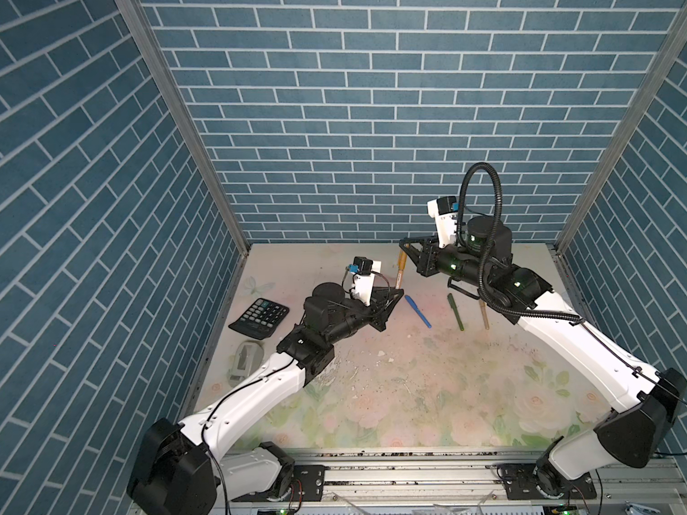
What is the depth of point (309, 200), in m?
1.115
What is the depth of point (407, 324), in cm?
102.7
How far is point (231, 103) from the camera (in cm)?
87.3
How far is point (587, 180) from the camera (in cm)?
106.6
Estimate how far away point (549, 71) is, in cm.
82.9
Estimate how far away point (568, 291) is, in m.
1.142
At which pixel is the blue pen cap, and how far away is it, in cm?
(410, 301), 107.8 cm
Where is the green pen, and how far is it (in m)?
(459, 319), 1.035 m
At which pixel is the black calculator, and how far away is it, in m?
(260, 320), 1.006 m
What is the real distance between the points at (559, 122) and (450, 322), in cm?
64.6
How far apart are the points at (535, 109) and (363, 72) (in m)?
0.461
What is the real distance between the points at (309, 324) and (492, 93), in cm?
73.9
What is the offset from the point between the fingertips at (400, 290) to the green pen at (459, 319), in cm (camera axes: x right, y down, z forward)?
19.2, 10.2, 30.1
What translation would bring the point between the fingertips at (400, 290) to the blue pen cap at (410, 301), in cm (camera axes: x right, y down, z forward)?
4.1, 4.9, 34.5
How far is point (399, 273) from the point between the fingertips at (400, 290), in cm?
4.5
